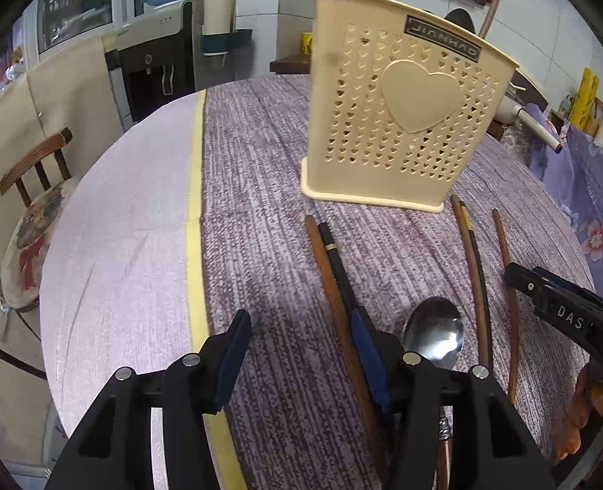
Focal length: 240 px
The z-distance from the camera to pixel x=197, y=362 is 3 in.
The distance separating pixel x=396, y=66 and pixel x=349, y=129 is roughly 2 in.
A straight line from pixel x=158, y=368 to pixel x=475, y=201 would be 12 in long.
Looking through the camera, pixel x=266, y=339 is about 5 in away.
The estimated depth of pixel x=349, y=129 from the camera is 6 in.
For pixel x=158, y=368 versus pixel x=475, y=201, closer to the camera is pixel x=158, y=368.
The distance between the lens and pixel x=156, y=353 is 4 in.
